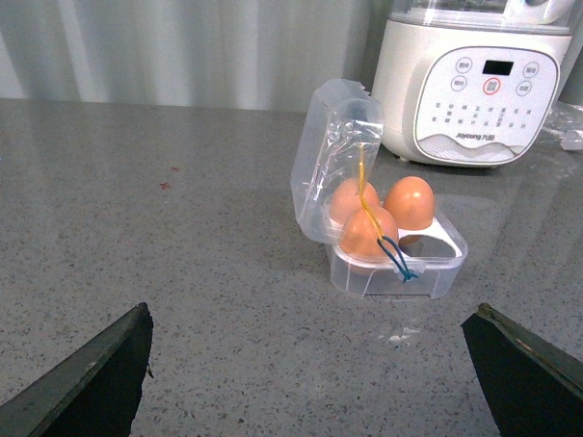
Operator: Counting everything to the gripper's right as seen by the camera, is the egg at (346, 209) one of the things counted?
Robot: yes
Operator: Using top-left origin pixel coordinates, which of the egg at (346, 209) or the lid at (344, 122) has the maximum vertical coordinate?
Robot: the egg
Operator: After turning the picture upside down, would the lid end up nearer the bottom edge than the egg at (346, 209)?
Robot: yes
